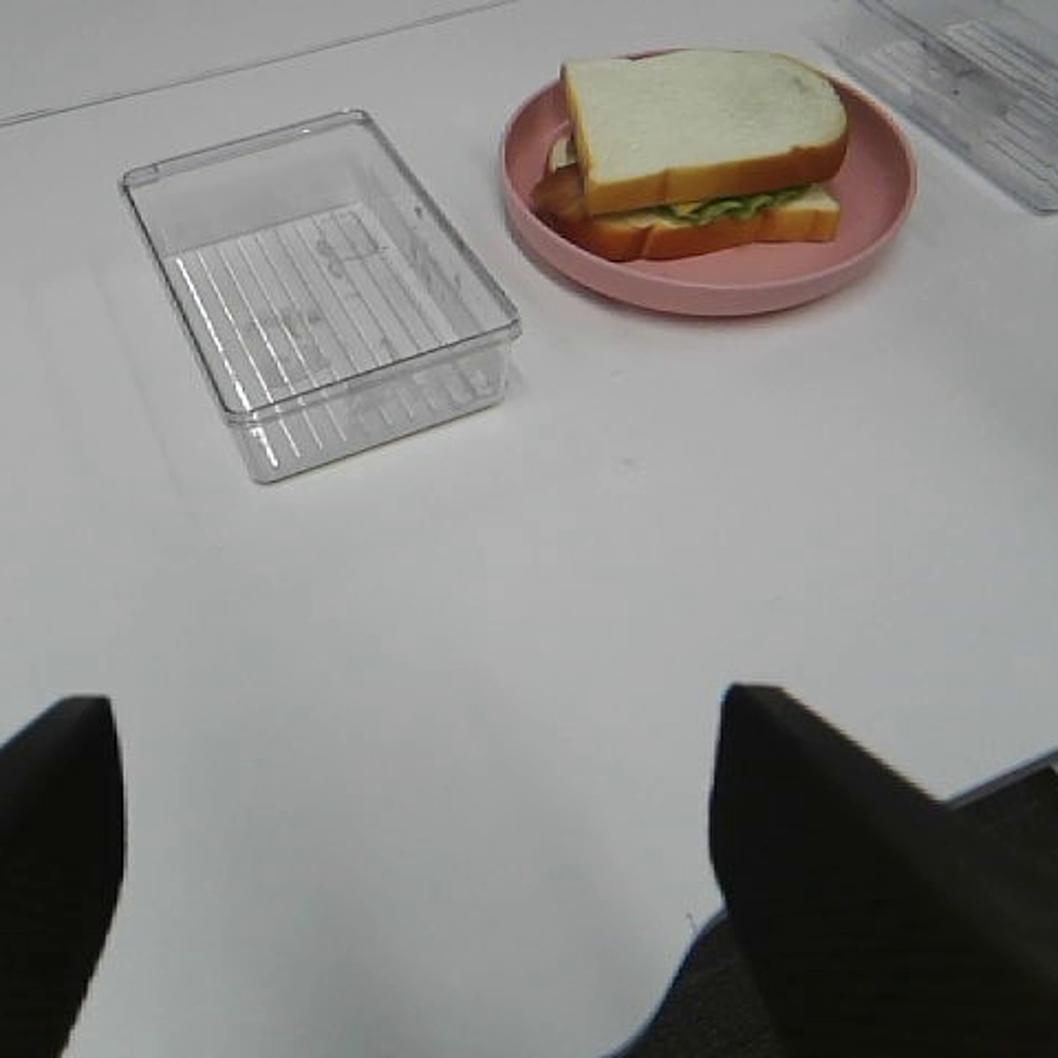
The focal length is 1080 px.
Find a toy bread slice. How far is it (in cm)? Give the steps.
Position in the image: (677, 126)
Opposite edges: (577, 139), (841, 103)
Size in the image = sqrt((841 - 577)^2 + (139 - 103)^2) = 266 px
True size ≈ 13.2 cm
Distance from the camera = focal length * true size / size in the image = 1080 * 13.2 / 266 = 53.6 cm
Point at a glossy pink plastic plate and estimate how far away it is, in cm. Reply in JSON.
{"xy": [765, 276], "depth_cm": 54.0}
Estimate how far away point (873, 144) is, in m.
0.574
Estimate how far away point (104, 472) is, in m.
0.479
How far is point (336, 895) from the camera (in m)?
0.355
